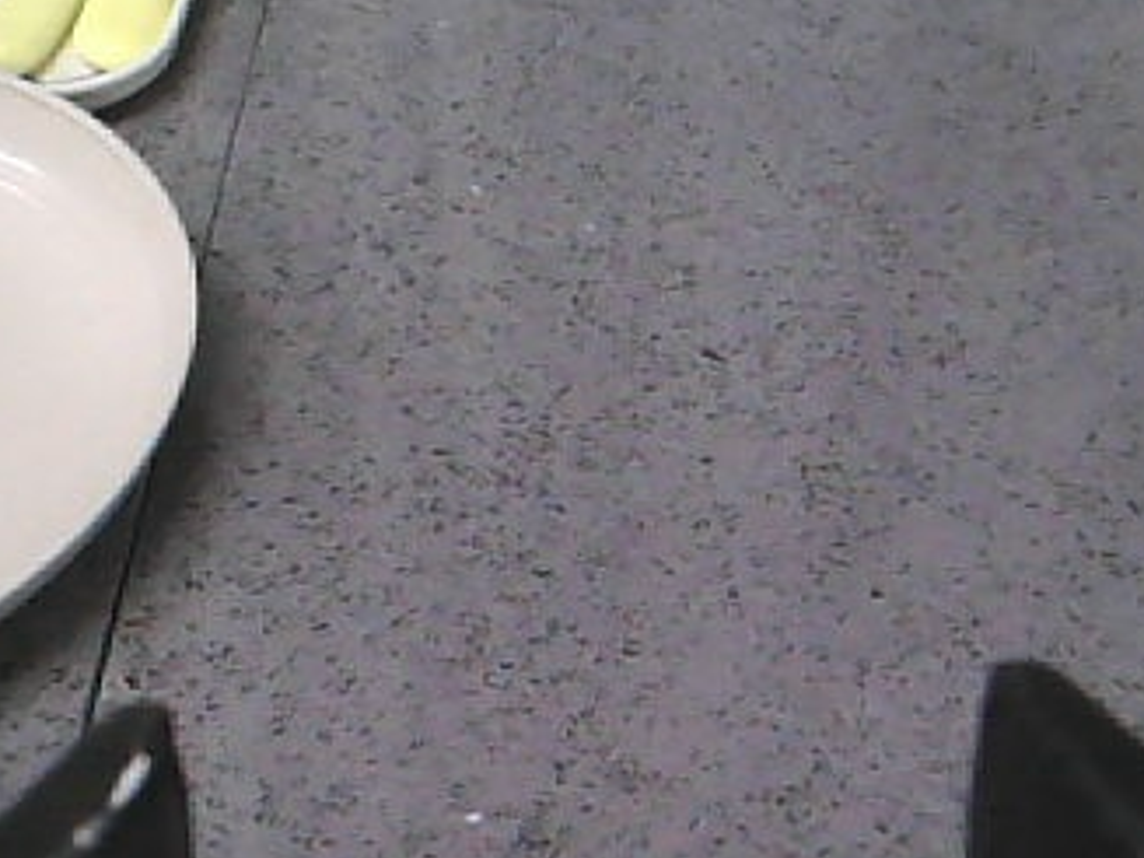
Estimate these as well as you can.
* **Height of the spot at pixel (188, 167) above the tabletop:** 0.0 centimeters
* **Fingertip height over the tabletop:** 18.0 centimeters
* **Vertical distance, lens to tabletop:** 28.3 centimeters
